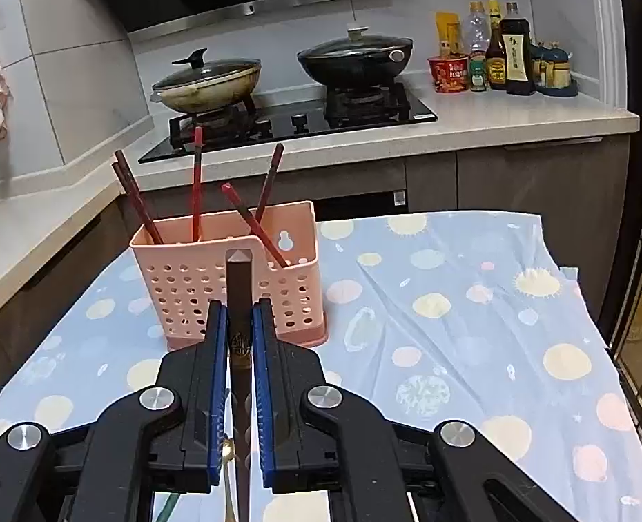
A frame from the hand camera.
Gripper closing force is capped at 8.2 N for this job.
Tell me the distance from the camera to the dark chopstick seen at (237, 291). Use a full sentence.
The estimated depth of the dark chopstick seen at (237, 291) from the camera is 0.113 m.
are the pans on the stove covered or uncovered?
covered, lids on
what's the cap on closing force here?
The closing force is capped at 8.2 N.
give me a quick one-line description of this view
A black gripper holds a dark stick upright in front of a pink perforated holder with chopsticks, on a table with a blue patterned cloth in a kitchen.
